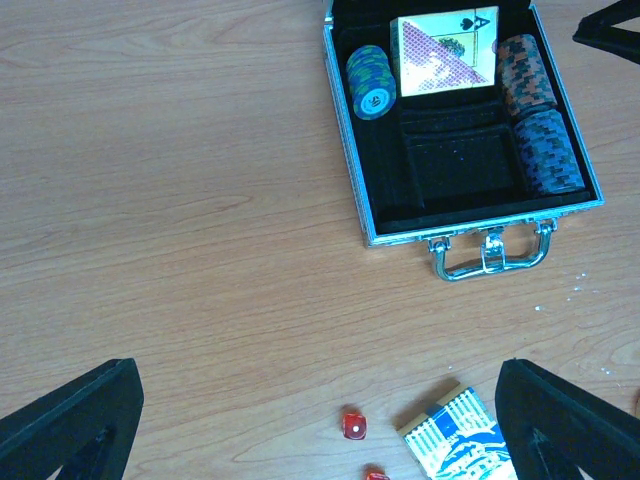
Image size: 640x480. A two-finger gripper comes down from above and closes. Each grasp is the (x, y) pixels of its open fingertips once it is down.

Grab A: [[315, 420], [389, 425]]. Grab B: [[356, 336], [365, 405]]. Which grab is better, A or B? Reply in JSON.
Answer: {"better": "A", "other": "misses"}

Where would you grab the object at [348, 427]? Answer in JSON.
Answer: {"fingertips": [[328, 423], [376, 425]]}

